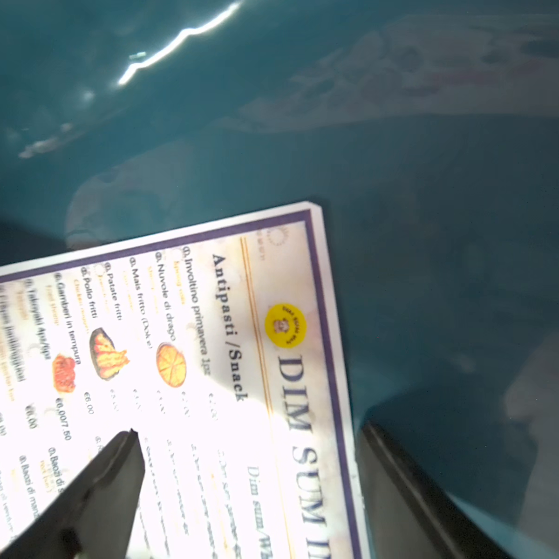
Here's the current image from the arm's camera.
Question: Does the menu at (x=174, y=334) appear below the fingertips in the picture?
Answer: No.

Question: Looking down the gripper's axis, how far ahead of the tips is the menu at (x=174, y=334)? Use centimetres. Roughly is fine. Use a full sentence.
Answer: The approach-axis offset between the TCP and the menu at (x=174, y=334) is 3 cm.

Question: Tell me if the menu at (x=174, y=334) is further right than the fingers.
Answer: No.

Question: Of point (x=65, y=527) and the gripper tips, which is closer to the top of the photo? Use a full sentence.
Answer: The gripper tips are nearer the top of the photo than point (x=65, y=527).

